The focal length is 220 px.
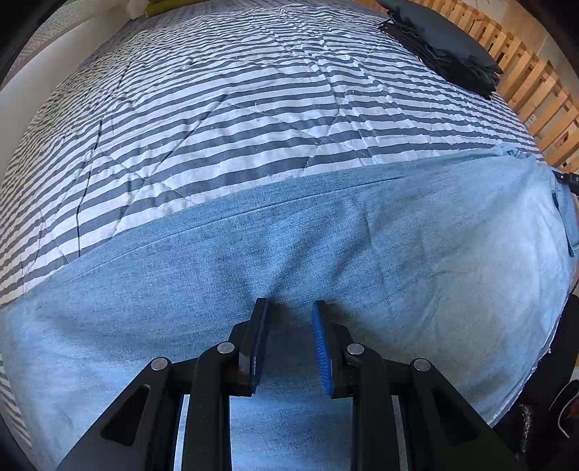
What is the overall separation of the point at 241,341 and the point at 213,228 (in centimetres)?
7.2

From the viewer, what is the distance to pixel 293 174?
0.486ft

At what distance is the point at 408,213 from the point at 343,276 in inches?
2.75

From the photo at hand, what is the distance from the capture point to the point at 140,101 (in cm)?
17.7

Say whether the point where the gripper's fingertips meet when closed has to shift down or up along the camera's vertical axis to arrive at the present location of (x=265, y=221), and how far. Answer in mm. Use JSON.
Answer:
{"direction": "up", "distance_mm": 48}

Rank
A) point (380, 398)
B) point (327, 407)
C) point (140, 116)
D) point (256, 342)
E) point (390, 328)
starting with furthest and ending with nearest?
point (140, 116) > point (390, 328) > point (327, 407) > point (256, 342) > point (380, 398)

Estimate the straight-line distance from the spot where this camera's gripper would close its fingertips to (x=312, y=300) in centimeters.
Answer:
1.5

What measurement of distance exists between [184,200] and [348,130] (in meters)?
0.141

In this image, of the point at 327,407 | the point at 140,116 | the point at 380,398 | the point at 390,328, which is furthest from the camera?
the point at 140,116

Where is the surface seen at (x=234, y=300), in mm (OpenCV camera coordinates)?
(-31, 32, 120)

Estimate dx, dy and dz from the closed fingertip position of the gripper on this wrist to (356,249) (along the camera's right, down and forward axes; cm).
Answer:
(4.2, -3.2, 0.4)

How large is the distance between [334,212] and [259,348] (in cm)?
9.1

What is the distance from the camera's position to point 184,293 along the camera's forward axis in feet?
0.387

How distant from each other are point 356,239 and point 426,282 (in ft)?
0.205

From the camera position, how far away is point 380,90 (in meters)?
0.196

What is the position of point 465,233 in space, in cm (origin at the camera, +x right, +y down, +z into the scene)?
(14.9, -0.9, 14.5)

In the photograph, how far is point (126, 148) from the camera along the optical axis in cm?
15.3

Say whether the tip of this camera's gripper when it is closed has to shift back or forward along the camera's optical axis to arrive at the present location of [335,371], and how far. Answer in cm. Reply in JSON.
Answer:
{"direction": "back", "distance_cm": 6.2}

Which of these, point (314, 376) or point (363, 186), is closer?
point (314, 376)

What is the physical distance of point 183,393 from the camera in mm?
62

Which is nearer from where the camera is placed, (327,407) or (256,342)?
(256,342)

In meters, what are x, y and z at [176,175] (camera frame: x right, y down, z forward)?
(-0.083, -0.051, 0.144)

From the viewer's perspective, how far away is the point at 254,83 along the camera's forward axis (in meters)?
0.185

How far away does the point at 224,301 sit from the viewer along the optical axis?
0.120 m

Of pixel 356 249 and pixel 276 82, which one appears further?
pixel 276 82

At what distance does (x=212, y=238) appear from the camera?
0.127 m

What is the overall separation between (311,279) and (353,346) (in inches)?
2.18
